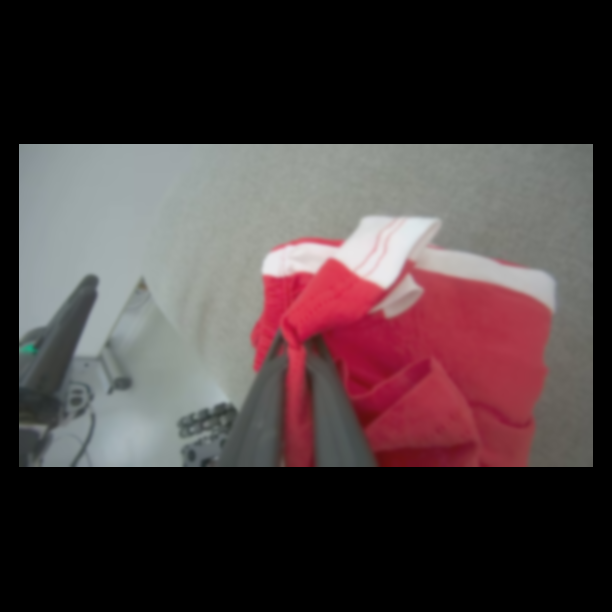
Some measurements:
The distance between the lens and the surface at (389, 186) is 166 mm.
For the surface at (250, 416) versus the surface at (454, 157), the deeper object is the surface at (454, 157).
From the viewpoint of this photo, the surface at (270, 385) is 68 mm away.
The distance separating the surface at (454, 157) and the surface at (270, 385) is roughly 191 mm.
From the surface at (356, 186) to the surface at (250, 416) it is 186 mm.
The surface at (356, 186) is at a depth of 180 mm.
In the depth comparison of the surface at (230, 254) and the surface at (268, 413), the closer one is the surface at (268, 413).
